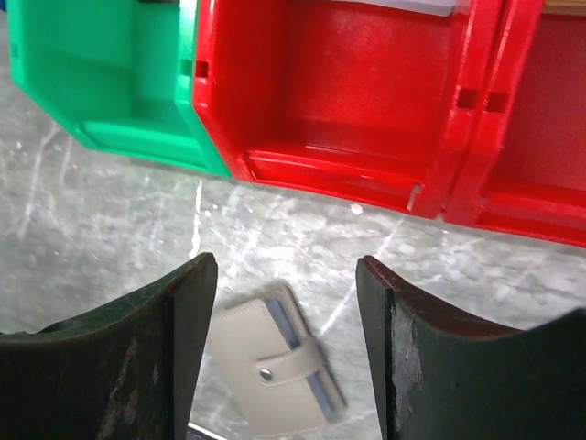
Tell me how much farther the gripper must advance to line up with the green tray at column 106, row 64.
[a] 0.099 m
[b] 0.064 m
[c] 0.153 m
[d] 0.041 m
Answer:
c
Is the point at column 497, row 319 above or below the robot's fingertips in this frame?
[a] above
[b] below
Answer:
b
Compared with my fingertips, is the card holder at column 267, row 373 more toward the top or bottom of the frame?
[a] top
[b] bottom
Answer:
b
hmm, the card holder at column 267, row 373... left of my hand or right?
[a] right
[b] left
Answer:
b
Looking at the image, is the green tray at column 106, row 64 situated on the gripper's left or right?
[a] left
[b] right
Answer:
a
